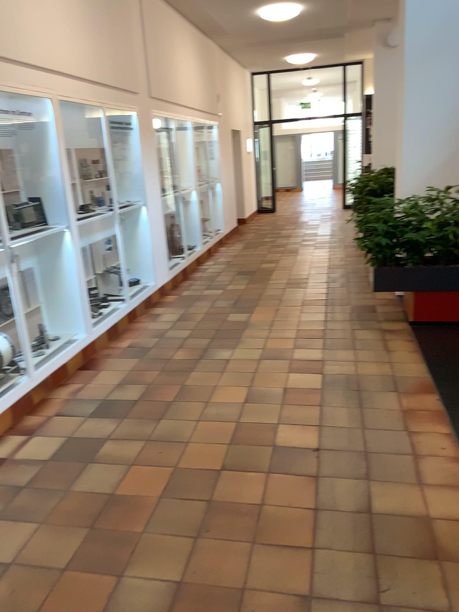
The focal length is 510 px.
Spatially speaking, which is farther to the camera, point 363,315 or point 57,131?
point 363,315

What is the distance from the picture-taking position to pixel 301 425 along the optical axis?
3.08m

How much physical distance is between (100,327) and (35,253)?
2.96 feet

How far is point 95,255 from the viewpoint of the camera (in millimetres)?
4840

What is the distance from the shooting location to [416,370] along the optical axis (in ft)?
12.3

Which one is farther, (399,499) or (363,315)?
(363,315)

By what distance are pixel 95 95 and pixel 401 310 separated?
11.3ft

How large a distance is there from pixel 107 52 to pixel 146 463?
3.76 metres

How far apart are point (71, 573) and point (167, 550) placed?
0.40 metres

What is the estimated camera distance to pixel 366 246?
4.74 meters

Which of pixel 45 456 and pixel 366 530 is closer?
pixel 366 530

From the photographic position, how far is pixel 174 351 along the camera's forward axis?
442 centimetres

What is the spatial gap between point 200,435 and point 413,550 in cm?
136

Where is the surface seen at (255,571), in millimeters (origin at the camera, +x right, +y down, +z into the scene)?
(110, 1091, 2039)

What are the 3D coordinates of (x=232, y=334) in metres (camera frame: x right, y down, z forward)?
(0.03, 0.33, 4.70)

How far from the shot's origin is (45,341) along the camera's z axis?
4141 mm

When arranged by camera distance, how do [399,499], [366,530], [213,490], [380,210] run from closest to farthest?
[366,530] → [399,499] → [213,490] → [380,210]

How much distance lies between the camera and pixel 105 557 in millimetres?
2168

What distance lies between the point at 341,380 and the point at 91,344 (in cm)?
228

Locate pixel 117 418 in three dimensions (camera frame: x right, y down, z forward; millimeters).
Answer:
(-728, 779, 3324)

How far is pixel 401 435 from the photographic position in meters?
2.91

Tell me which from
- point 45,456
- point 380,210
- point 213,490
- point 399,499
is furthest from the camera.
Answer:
point 380,210

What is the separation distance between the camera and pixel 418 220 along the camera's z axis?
4422 millimetres
